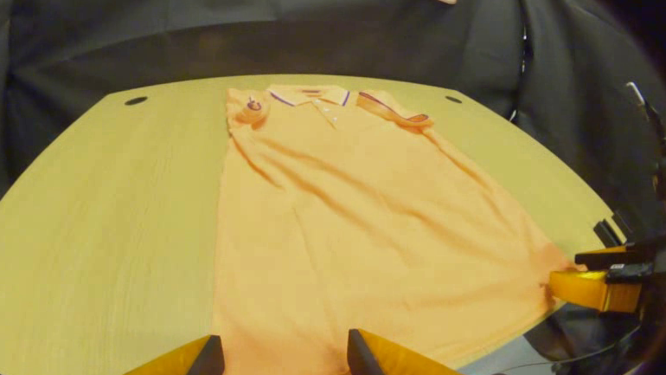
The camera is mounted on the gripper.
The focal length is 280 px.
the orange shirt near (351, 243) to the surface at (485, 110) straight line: 79.4 cm
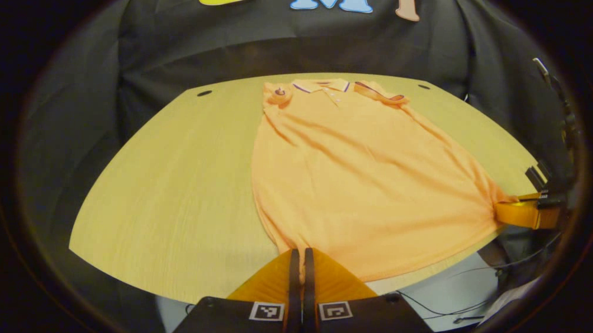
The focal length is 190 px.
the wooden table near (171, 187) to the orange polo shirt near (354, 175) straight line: 23.9 cm
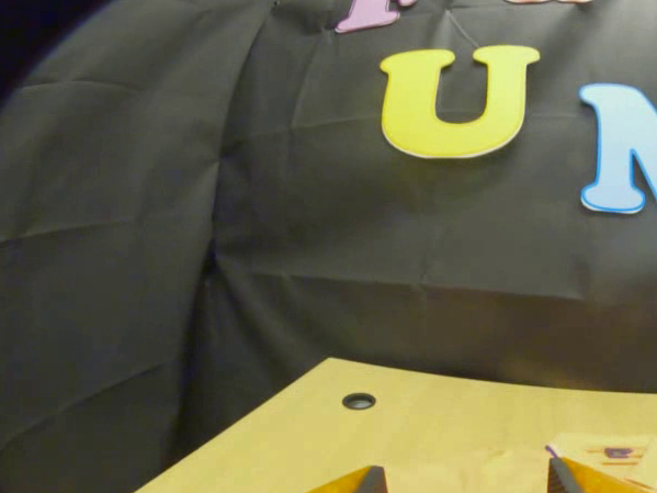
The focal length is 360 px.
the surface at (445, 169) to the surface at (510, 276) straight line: 28.1 cm
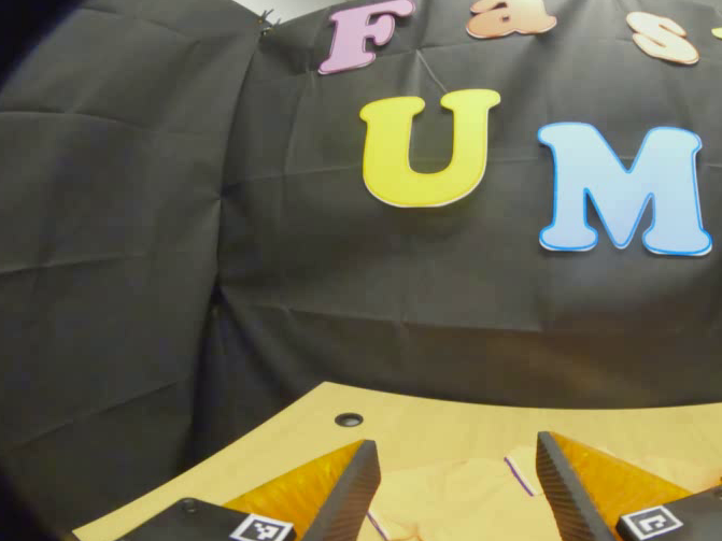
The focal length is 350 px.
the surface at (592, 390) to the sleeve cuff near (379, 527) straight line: 55.3 cm
